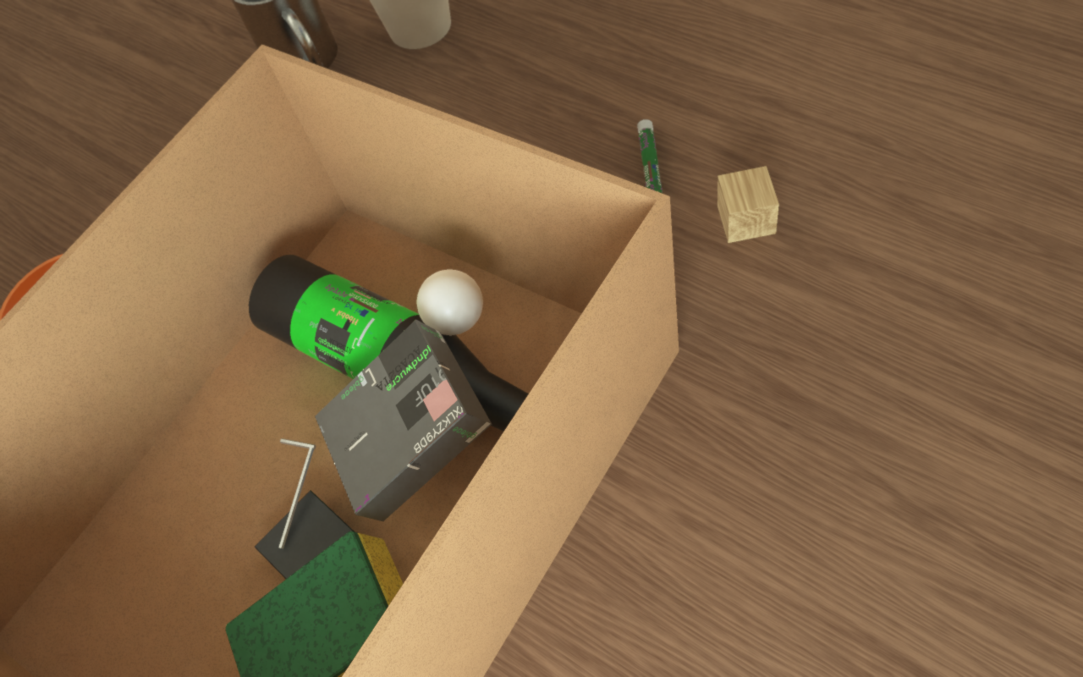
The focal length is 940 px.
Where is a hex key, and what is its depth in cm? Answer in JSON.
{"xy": [300, 484], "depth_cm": 60.5}
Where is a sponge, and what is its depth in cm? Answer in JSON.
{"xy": [317, 613], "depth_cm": 53.2}
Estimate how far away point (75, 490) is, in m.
0.627
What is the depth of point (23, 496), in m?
0.592
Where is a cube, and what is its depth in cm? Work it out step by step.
Pixel: (747, 204)
Edge pixels: (741, 171), (754, 237)
Size in the image = √((754 − 741)² + (237 − 171)²) = 67 px
Actual size ≈ 4.8 cm
Depth = focal length × actual size ÷ size in the image = 940 × 4.8 ÷ 67 = 67.3 cm
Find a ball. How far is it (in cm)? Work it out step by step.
Pixel: (449, 302)
Edge pixels: (421, 285), (478, 317)
Size in the image = √((478 − 421)² + (317 − 285)²) = 65 px
Actual size ≈ 4.1 cm
Depth = focal length × actual size ÷ size in the image = 940 × 4.1 ÷ 65 = 59.3 cm
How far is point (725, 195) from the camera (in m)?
0.668
